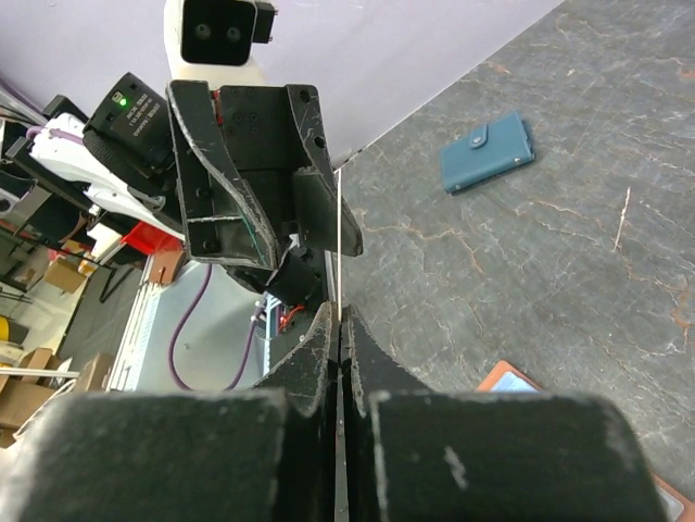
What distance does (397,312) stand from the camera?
478 mm

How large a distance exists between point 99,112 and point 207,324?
50.3 cm

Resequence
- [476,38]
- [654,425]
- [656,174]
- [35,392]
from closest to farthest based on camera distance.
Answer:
[654,425]
[656,174]
[476,38]
[35,392]

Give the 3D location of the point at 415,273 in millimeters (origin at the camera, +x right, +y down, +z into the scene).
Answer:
(81, 13, 493)

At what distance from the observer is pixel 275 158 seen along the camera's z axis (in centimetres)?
26.8

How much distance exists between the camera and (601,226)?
0.379 meters

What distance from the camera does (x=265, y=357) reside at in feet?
1.904

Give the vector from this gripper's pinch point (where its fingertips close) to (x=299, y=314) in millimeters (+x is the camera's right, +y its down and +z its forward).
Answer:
(-61, 53, 427)

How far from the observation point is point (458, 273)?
0.453m

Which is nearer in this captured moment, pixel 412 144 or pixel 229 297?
pixel 412 144

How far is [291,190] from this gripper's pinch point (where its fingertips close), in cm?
14.5

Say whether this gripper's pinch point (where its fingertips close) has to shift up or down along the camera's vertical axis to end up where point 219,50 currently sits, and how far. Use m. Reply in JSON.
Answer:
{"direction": "up", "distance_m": 0.146}

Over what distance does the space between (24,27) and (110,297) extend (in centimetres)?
319.6

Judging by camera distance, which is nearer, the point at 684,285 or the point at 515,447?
the point at 515,447

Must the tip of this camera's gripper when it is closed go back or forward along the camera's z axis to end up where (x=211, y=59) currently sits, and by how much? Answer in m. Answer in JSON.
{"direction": "forward", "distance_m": 0.109}

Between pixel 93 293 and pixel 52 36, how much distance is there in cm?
366.1

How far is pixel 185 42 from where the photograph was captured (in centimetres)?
24.5

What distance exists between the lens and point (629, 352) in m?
0.313

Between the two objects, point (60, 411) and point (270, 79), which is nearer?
point (60, 411)

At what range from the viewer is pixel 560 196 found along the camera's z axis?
421 mm

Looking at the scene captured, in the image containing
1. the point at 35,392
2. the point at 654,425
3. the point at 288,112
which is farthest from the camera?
the point at 35,392

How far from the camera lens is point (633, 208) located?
36.8 cm

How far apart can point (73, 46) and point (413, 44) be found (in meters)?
0.520

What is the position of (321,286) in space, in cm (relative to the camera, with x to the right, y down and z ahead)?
(-3.2, 3.2, 57.4)

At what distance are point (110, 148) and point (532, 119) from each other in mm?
449

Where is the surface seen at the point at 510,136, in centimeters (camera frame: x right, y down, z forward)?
(19.0, -14.5, 48.7)

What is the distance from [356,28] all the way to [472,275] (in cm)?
44.9
